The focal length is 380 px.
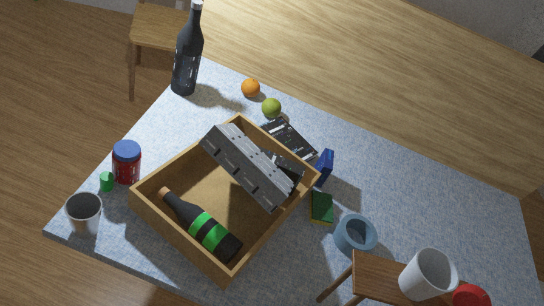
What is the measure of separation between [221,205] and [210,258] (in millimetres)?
197

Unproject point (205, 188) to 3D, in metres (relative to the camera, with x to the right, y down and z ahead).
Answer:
(-0.173, 0.092, 0.989)

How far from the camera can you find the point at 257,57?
1.29 metres

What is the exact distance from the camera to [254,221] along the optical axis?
96.9 cm

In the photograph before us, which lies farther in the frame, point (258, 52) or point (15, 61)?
point (15, 61)

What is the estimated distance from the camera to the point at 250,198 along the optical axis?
1011 mm

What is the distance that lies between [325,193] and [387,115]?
0.41 meters

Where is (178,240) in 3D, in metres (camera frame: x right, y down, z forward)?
(-0.204, 0.192, 0.833)

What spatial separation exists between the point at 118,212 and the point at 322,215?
1.680 feet

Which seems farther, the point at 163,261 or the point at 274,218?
the point at 274,218

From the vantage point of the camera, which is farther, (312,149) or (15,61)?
(15,61)

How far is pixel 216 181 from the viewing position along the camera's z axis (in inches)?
39.88

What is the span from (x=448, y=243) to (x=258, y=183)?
0.66 meters

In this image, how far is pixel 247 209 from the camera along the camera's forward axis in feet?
3.23

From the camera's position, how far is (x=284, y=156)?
3.554 feet

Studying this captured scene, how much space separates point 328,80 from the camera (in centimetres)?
127.3

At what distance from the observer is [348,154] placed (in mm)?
1248
